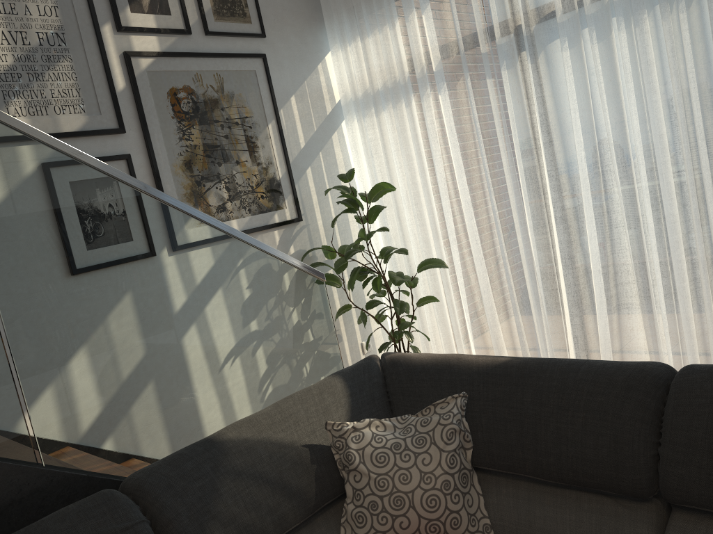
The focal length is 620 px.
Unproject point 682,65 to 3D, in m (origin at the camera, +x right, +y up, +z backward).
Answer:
(1.39, 0.87, -2.64)

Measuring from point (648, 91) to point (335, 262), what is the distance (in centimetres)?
178

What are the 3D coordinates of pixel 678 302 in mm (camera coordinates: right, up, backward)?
(1522, -169, -2918)

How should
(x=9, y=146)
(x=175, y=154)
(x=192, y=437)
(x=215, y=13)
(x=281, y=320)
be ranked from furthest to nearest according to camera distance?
(x=215, y=13) > (x=175, y=154) > (x=281, y=320) > (x=192, y=437) > (x=9, y=146)

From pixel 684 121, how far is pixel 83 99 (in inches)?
104

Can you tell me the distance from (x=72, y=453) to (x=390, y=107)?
2.68 meters

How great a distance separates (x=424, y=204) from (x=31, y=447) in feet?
8.64

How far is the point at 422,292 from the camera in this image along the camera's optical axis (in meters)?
3.79

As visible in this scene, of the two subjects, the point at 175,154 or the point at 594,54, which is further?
the point at 175,154

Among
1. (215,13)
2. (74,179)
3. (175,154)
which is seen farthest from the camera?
(215,13)

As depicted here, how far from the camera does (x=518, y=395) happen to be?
1.63 m

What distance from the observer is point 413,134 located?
3546 mm

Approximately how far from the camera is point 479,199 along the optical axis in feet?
11.4

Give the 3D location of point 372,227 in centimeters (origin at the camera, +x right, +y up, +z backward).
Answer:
(10, 26, -396)

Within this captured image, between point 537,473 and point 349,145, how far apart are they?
276 cm

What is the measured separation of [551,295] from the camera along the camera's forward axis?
3249 mm

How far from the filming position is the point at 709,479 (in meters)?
1.25

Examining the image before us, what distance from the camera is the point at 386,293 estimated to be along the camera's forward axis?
158 inches

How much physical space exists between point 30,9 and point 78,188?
5.03 ft

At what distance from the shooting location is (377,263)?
3990 mm

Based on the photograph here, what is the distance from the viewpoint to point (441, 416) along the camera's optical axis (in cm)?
164

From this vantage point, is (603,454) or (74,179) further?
(74,179)
